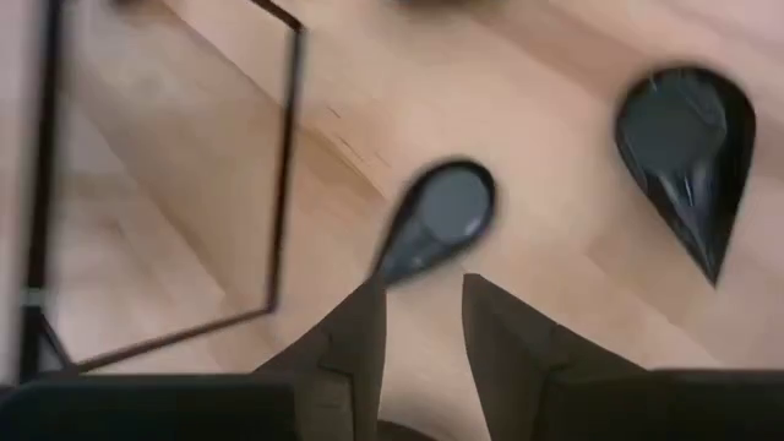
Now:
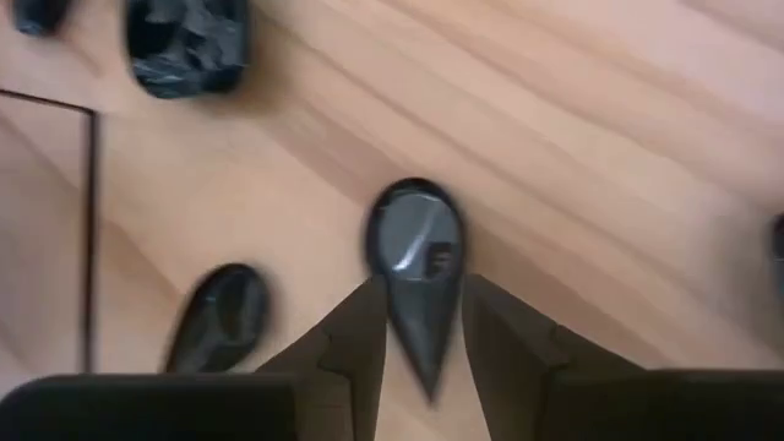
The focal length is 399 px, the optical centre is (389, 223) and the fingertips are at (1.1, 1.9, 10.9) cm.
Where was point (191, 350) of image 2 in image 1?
[403, 248]
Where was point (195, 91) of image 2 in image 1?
out of view
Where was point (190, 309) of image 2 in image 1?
[406, 204]
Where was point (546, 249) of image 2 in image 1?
out of view
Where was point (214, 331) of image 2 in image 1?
[435, 225]
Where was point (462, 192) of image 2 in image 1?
[730, 76]
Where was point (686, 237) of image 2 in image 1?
out of view
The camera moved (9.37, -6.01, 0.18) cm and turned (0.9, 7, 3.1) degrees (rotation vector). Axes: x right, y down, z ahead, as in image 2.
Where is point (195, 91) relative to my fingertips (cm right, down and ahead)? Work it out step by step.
Same point in image 1: out of view, so can't triangulate
Estimated depth ≈ 21.1 cm
Right of the camera ≈ -10.4 cm
Down from the camera ≈ -7.1 cm
Offset = (right, down, depth) - fingertips = (-10.4, -7.1, 21.1) - (1.1, 1.9, 10.9) = (-11.5, -9.0, 10.2) cm
If I closed now, would that point be between the fingertips? no
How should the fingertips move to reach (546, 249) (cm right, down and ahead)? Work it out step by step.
Same point in image 1: out of view, so can't triangulate
Estimated depth ≈ 17.3 cm
Right of the camera = (x - centre x) · depth / focal length = (546 - 389) · 17.3 / 399 = 6.8 cm
Down from the camera = (y - centre y) · depth / focal length = (249 - 223) · 17.3 / 399 = 1.1 cm
Offset = (right, down, depth) - fingertips = (6.8, 1.1, 17.3) - (1.1, 1.9, 10.9) = (5.7, -0.8, 6.4) cm
If I closed now, would that point be between the fingertips? no
